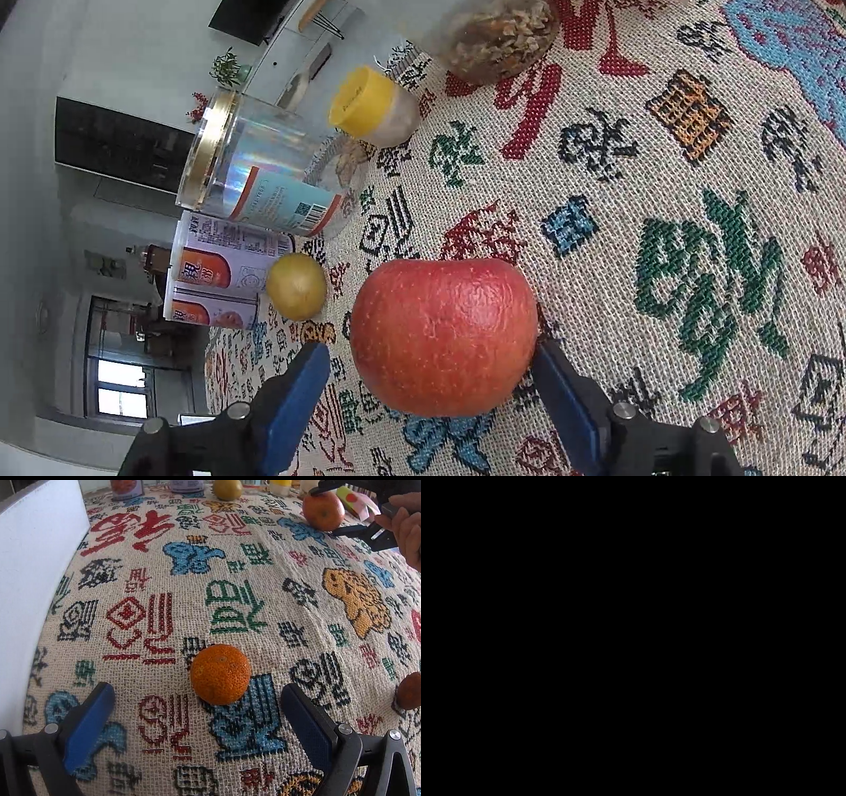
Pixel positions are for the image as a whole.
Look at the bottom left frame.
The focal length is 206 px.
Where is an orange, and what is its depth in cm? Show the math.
Location: (220, 674)
Edge pixels: (189, 674), (251, 674)
Size in the image = 251 - 189 = 62 px
Actual size ≈ 3.2 cm
Distance from the camera = focal length * actual size / size in the image = 206 * 3.2 / 62 = 10.6 cm
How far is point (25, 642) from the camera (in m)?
0.12
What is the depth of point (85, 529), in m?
0.24
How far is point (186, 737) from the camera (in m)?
0.10
